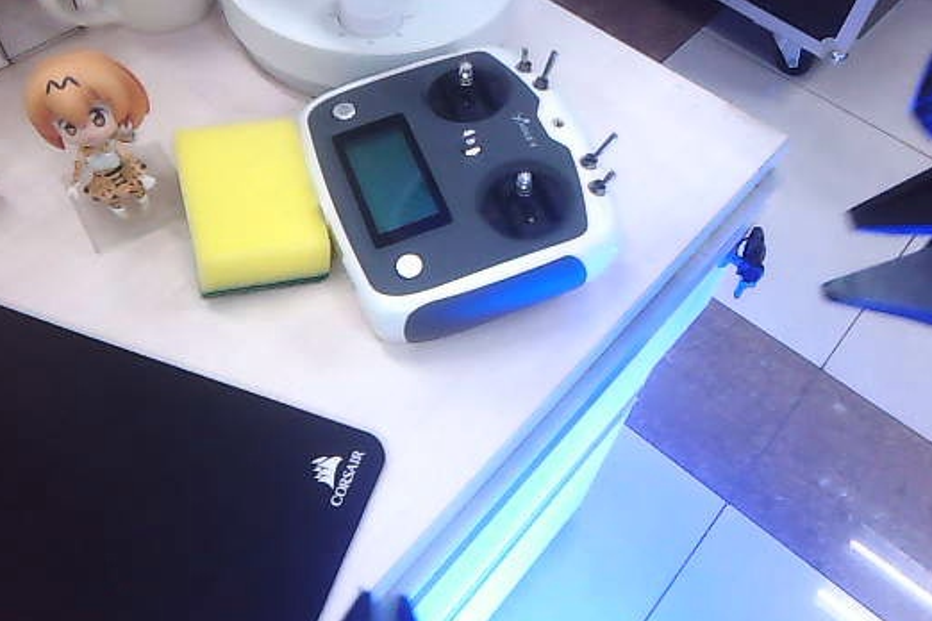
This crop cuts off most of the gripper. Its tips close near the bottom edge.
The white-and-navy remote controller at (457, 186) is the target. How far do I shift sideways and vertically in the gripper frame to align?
right 0.4 cm, down 8.7 cm
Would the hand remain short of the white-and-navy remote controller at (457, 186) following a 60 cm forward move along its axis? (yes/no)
no
